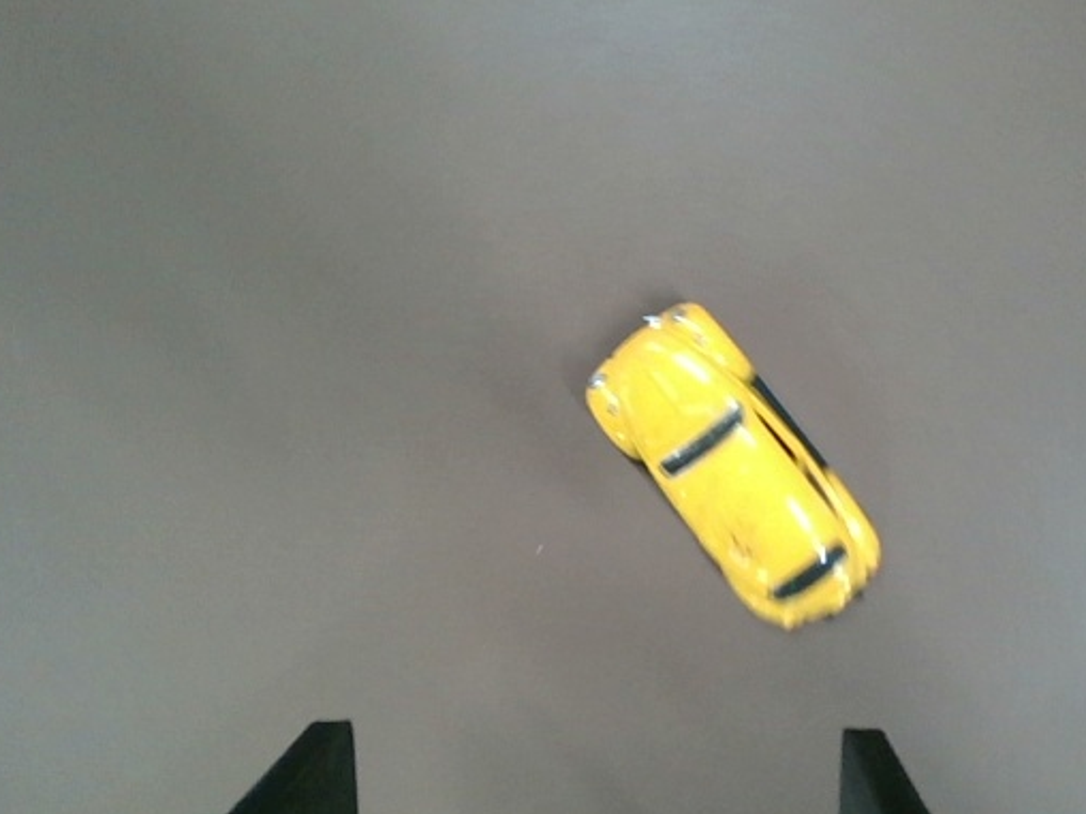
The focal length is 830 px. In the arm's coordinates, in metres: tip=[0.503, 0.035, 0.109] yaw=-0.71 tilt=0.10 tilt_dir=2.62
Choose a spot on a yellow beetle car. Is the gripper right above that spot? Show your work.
Yellow beetle car: at (685, 407)
Where the gripper would land: (655, 577)
Offset right in the image ≈ 0.012 m
Offset up in the image ≈ 0.060 m
Image right, in the arm's axes = (cos(yaw), sin(yaw)) = (cos(-0.71), sin(-0.71)) = (0.758, -0.652)
Image up, in the arm's axes = (-sin(yaw), cos(yaw)) = (0.652, 0.758)
Move = offset right × image right + offset up × image up = 0.012 × (0.758, -0.652) + 0.060 × (0.652, 0.758) = (0.048, 0.038) m
New position = tip + move = (0.503, 0.035) + (0.048, 0.038) = (0.551, 0.073) m
Distance to move = √(0.048² + 0.038²) = 0.061 m
Lined up (within 0.02 m)? 0.061 ≥ 0.02, so no
